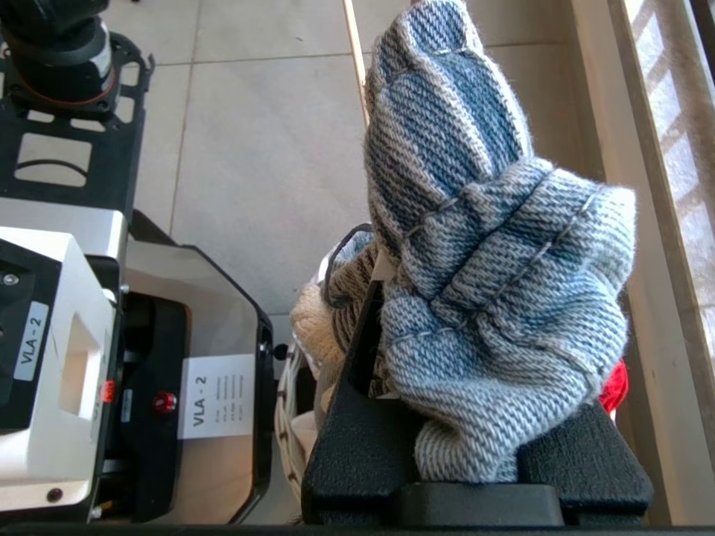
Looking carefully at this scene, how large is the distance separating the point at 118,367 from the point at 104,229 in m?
0.14

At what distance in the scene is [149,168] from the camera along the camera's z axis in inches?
43.20

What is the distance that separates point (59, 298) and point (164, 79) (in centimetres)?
103.3

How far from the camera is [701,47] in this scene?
2.151 feet

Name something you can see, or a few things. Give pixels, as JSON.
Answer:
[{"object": "knit band", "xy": [490, 298]}]

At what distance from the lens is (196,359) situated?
651 millimetres

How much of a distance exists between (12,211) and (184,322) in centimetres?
23.7

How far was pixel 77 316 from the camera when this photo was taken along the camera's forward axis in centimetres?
35.9

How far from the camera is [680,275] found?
23.77 inches

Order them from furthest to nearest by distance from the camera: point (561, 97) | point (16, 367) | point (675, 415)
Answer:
1. point (561, 97)
2. point (675, 415)
3. point (16, 367)

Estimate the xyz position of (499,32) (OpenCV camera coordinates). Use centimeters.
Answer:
(33.9, -56.3, 112.0)

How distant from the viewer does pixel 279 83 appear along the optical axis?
113.0 centimetres

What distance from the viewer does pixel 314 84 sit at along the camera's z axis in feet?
3.66

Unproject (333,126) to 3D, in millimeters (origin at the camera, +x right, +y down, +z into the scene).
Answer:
(-51, -311, 1073)

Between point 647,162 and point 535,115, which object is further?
point 535,115

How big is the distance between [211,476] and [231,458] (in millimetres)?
31

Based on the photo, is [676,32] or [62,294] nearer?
[62,294]

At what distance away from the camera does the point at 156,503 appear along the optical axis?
60.3 centimetres
